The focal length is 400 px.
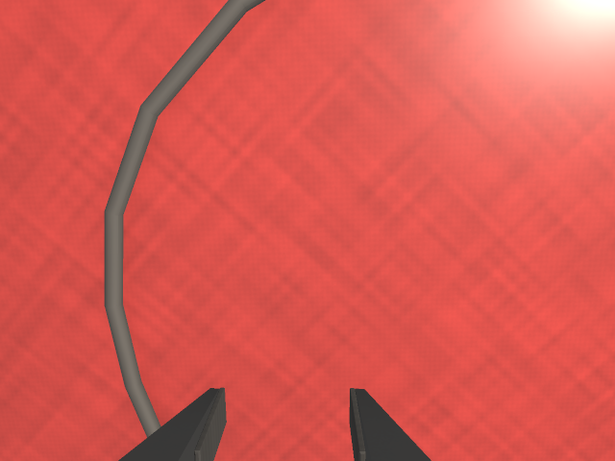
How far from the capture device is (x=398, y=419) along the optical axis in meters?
0.15

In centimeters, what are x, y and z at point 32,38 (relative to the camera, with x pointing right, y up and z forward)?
(-8.7, 6.0, 12.5)

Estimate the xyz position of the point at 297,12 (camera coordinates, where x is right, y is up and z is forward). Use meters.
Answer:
(-0.003, 0.067, 0.122)

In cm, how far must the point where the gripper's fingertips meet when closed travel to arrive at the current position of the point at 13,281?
10.7

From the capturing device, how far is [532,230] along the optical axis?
0.13m

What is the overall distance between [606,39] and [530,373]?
11.4 cm

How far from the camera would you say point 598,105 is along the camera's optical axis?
126 millimetres

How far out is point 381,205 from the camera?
13.4 cm

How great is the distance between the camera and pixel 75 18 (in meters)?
0.12

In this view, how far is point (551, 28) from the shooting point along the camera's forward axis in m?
0.12

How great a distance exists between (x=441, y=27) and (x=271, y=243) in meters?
0.09

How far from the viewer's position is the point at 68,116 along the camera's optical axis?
13.0 centimetres

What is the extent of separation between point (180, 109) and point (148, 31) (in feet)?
0.08

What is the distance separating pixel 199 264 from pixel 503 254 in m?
0.11

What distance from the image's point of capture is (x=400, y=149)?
130 millimetres

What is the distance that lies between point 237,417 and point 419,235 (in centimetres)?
9.7

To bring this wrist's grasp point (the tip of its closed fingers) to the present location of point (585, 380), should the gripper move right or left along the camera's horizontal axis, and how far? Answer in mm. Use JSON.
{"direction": "right", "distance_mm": 109}

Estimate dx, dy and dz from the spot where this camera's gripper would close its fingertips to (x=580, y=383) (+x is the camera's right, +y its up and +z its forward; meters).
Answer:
(0.108, 0.003, 0.011)

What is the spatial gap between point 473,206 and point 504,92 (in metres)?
0.04

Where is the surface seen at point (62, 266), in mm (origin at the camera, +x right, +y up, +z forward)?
(-87, -13, 141)

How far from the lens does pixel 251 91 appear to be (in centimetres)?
12.7
